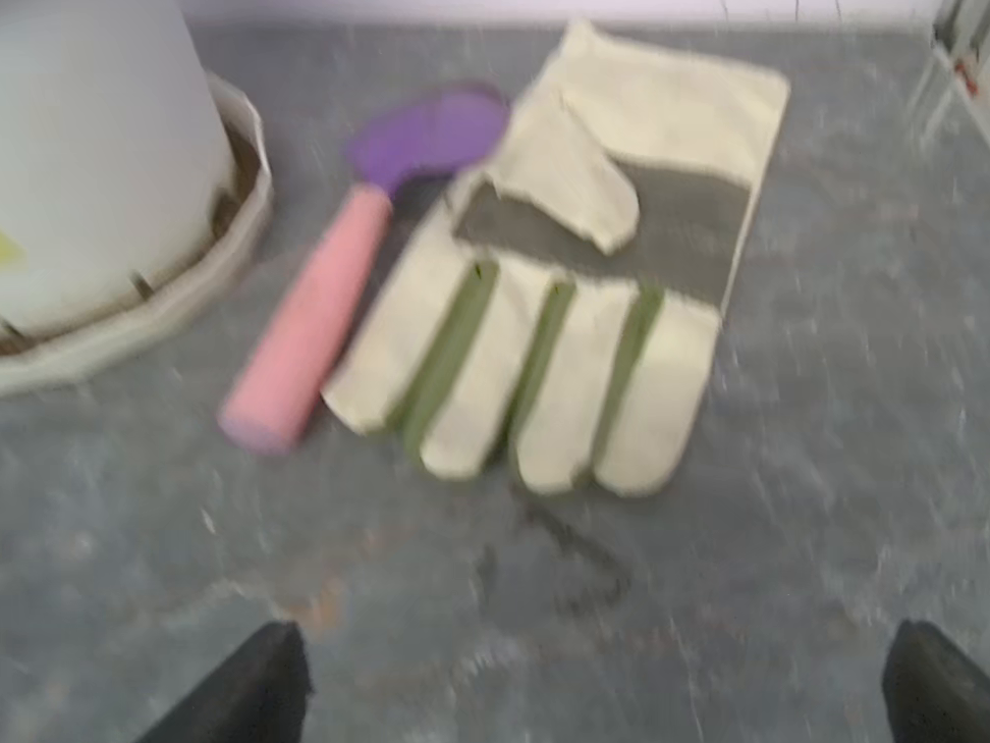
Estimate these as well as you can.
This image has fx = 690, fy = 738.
For alignment with the pink handle seen at (335, 275), the direction of travel is left.
The Euclidean distance from the gripper fingertips to the cream work glove seen at (559, 296) is nineteen centimetres.
In the pointing direction, the distance still to close between the jaws and the pink handle seen at (335, 275) is eighteen centimetres.
